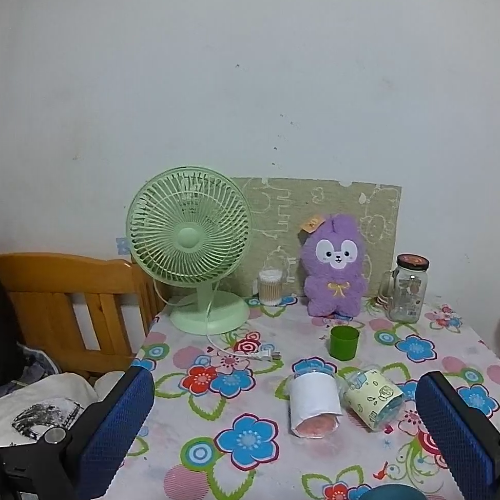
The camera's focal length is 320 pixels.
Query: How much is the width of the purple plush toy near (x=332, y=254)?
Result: Looks like 127 millimeters.
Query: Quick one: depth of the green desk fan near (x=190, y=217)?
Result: Roughly 487 millimeters.
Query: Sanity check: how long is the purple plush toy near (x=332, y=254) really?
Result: Around 217 millimeters, longest side.
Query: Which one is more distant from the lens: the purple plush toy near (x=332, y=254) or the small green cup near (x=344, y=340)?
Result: That would be the purple plush toy.
